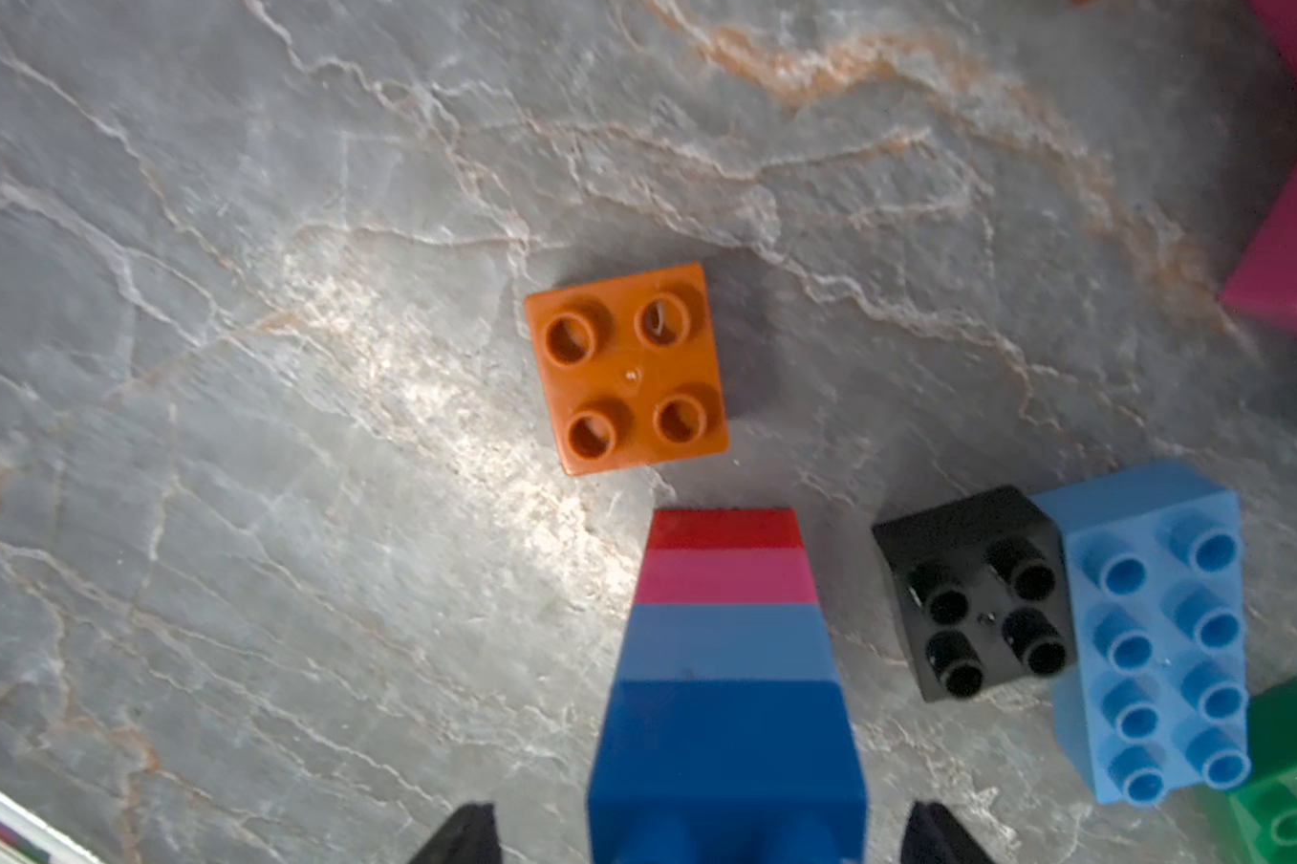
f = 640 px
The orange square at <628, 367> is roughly 1.2 in across.
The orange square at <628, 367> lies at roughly 4.4 in from the camera.
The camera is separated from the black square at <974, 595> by 5.0 in.
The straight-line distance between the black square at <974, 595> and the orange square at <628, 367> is 3.1 in.
